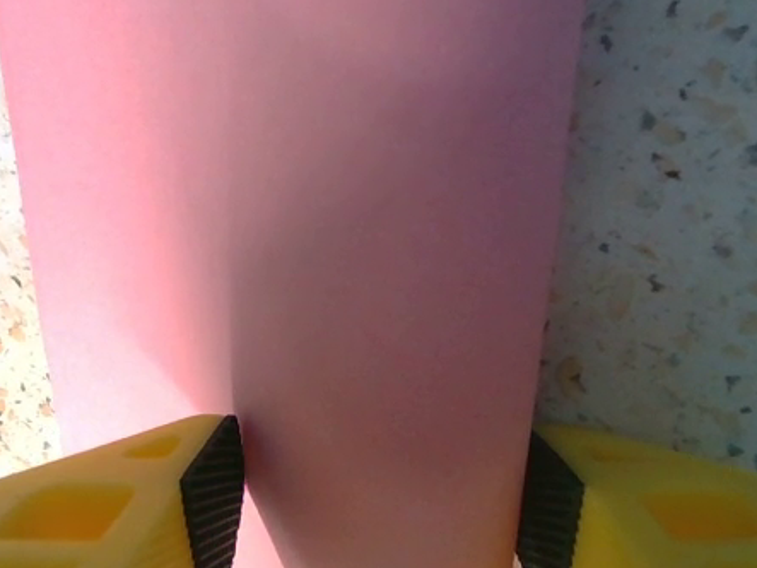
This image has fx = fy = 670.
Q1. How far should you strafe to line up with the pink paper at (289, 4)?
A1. Left: 1.1cm

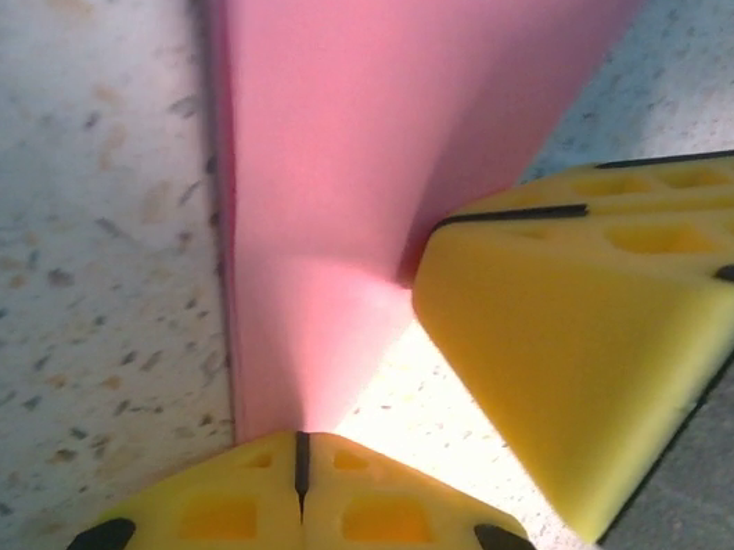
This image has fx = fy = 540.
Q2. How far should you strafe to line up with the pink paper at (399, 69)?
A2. Right: 1.3cm

